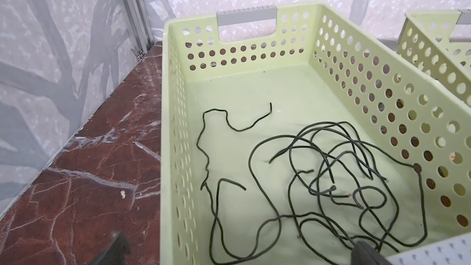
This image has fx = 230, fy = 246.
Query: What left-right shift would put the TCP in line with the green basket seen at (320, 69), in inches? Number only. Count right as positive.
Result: +4.8
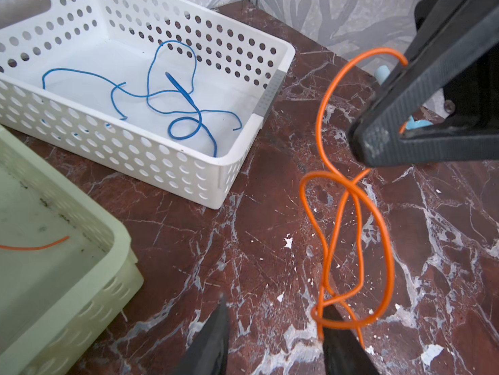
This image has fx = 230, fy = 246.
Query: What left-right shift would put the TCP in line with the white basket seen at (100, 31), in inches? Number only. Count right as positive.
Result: -9.8
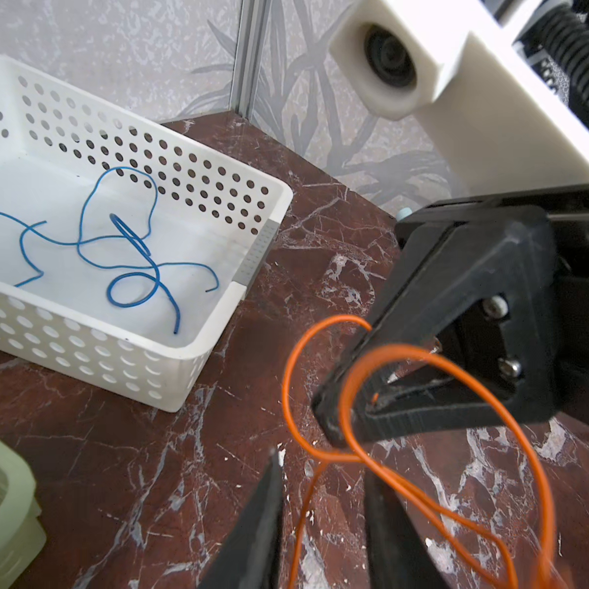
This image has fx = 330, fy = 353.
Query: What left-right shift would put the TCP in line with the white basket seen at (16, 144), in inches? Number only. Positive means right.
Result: -12.1
